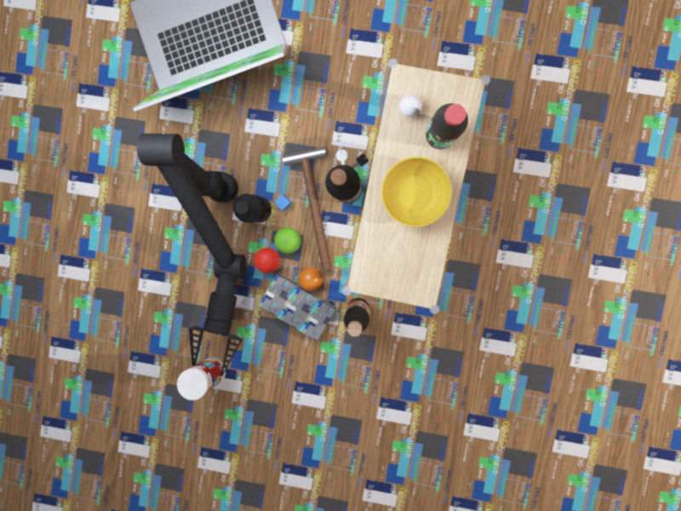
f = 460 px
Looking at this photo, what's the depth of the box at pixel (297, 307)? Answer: 46.1 in.
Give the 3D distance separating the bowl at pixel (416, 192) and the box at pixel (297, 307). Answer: 18.7 in.
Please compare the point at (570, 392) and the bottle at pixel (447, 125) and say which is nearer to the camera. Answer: The bottle at pixel (447, 125).
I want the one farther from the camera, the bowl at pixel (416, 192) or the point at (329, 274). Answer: The point at (329, 274).
